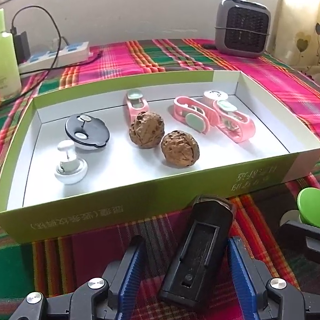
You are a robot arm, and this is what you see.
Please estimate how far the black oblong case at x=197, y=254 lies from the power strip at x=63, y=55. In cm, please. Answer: 41.7
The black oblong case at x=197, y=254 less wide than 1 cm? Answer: No
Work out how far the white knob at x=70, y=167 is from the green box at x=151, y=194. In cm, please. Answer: 6.7
